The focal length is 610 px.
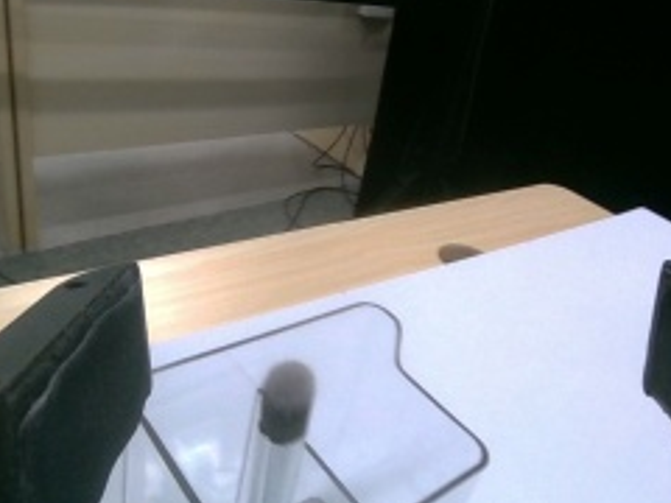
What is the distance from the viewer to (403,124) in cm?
149.8

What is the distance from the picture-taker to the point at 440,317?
0.381m

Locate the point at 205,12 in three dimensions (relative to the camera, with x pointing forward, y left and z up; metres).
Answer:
(1.470, 0.315, 0.579)

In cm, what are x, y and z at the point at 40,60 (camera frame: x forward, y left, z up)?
(127.5, 62.1, 40.3)

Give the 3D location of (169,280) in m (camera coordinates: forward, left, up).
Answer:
(0.394, 0.108, -0.019)

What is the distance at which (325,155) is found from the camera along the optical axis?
87.60 inches

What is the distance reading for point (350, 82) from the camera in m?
1.917

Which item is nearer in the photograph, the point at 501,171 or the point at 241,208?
the point at 501,171

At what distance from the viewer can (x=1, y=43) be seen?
1198mm

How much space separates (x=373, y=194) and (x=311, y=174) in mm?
668

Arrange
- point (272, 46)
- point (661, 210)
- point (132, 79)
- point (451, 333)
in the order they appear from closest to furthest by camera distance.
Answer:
point (451, 333), point (661, 210), point (132, 79), point (272, 46)

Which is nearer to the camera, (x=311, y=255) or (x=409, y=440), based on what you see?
(x=409, y=440)

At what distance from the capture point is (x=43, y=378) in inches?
2.57

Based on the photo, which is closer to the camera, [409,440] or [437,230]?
[409,440]

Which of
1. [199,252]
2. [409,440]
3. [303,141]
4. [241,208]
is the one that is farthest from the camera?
[303,141]

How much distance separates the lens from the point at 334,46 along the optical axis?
1.791 metres

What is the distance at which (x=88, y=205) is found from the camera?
1.743 m

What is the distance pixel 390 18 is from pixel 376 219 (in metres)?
1.516

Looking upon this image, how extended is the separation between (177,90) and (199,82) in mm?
67

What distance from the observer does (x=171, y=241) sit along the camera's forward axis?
1683 millimetres

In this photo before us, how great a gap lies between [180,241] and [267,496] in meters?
1.645

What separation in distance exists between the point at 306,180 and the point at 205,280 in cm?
179.4

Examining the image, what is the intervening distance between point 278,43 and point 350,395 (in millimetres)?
1591
